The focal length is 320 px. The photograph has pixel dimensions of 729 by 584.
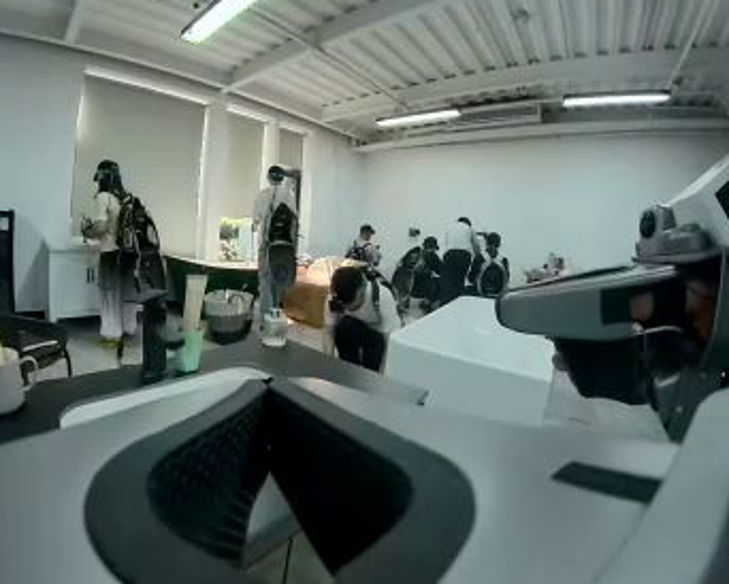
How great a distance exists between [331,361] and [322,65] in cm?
350.8

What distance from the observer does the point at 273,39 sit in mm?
2448

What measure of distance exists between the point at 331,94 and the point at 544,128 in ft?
9.845

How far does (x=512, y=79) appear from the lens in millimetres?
3138

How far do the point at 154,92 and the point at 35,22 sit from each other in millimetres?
1487

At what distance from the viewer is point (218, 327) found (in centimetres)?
249.6

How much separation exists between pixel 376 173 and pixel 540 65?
3.280 metres

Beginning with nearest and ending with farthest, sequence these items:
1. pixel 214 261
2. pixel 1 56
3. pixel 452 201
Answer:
pixel 1 56, pixel 214 261, pixel 452 201

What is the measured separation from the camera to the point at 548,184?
14.589 ft

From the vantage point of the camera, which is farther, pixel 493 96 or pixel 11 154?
pixel 493 96

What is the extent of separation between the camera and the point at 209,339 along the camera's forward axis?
2602mm

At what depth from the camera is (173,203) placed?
311.6 cm

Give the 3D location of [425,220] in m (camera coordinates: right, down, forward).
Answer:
(1.033, -1.154, 5.439)

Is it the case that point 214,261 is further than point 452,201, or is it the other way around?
point 452,201

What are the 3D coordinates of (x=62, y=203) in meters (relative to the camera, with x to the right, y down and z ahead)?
(-2.697, -0.719, 1.998)

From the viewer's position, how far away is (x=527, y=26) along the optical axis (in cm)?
230.7

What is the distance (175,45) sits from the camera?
2226 mm

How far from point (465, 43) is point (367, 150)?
2.669 meters

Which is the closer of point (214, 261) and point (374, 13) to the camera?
point (374, 13)

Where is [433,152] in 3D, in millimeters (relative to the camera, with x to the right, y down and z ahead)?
(1231, -2234, 5156)

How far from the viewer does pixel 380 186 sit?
5.681m

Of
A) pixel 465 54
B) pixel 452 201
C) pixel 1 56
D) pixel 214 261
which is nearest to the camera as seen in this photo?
pixel 1 56

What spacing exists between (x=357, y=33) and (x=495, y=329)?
2445 mm
